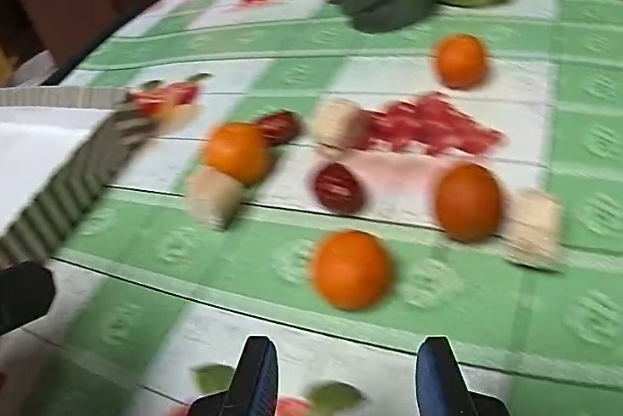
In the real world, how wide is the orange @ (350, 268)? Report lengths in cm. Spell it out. three centimetres
